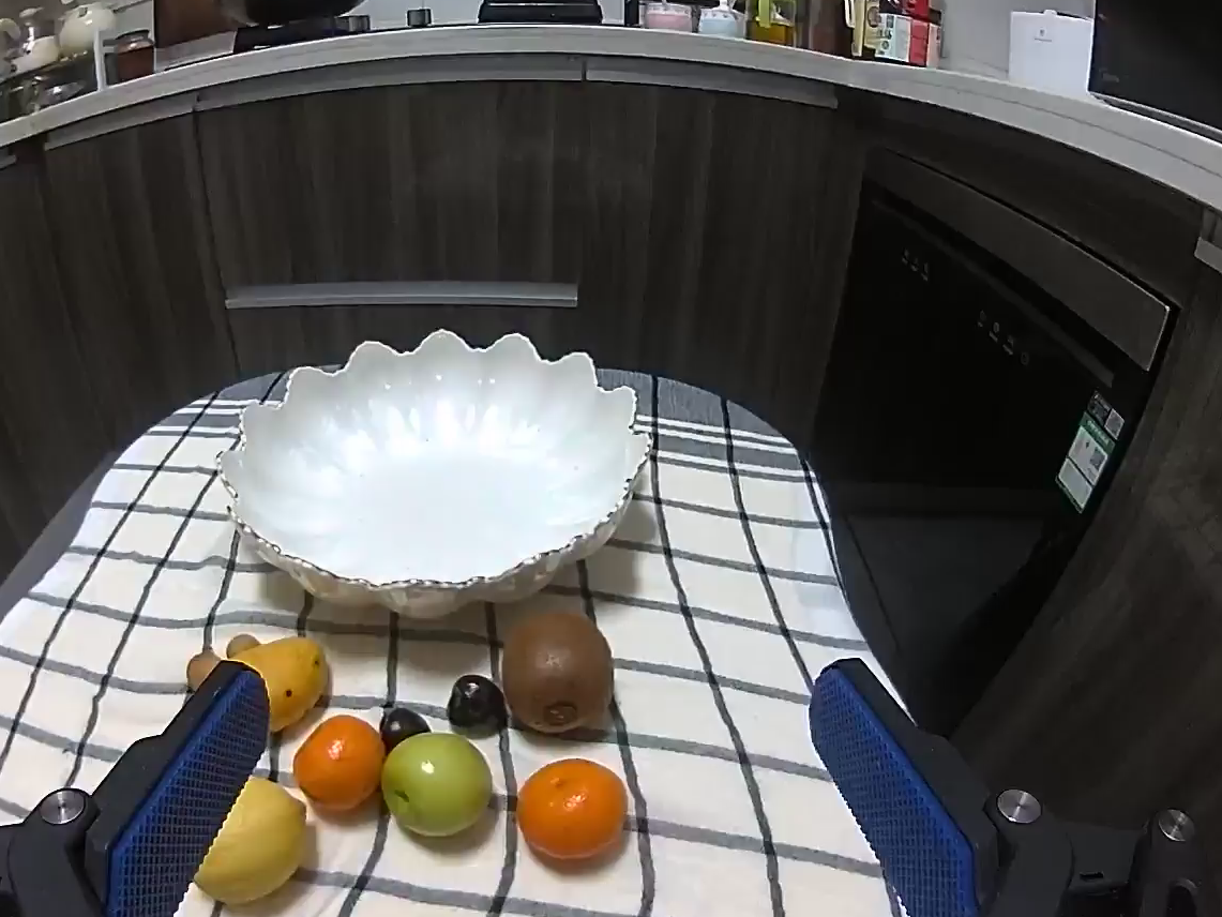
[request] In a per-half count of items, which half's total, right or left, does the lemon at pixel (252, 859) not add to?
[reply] right
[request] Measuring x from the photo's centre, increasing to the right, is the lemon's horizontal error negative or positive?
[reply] negative
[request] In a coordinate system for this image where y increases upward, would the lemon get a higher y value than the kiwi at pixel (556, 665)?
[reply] no
